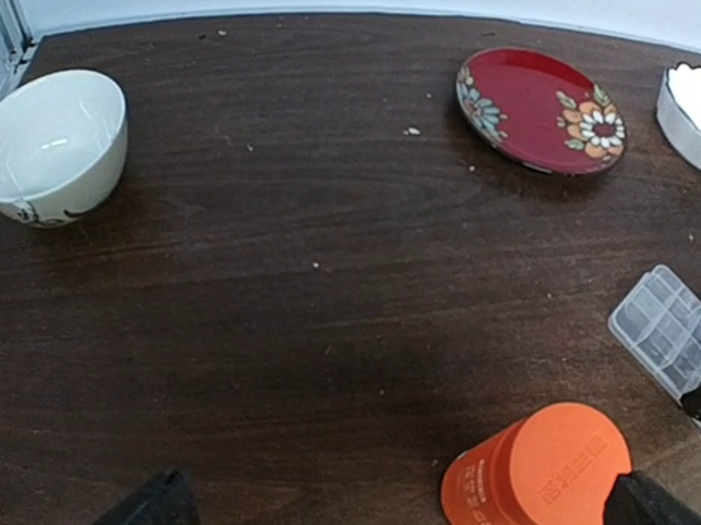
Which way — right or left — should the gripper move to back off from the red plate at (x=538, y=111)? Left.
Which way, closer to the camera or farther from it, must the red plate at (x=538, y=111) be carried to arrive at the orange bottle? Closer.
Do your fingertips sit left of the orange bottle? Yes.
Answer up or down. In the frame, which way is the red plate at (x=538, y=111) from the orange bottle? Up.
